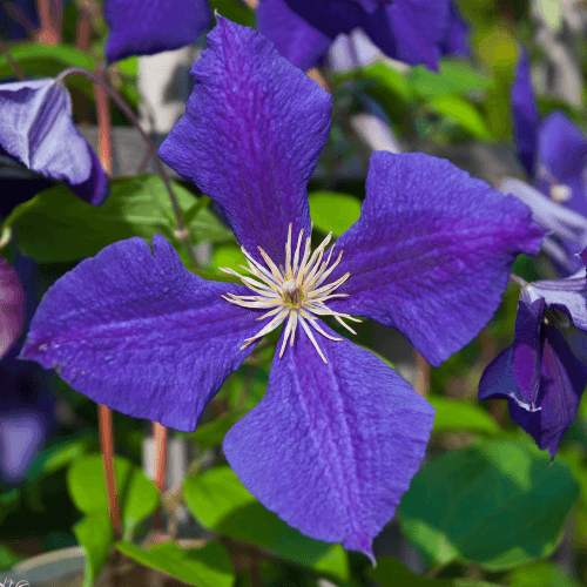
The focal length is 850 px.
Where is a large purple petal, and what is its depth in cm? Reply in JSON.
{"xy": [251, 136], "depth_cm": 17.9}
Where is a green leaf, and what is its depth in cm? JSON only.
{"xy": [106, 222], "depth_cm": 21.9}
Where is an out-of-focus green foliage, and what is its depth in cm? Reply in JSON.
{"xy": [490, 505], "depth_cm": 26.4}
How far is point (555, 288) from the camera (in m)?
0.18
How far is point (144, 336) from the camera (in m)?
0.18
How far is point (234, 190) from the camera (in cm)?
18.4
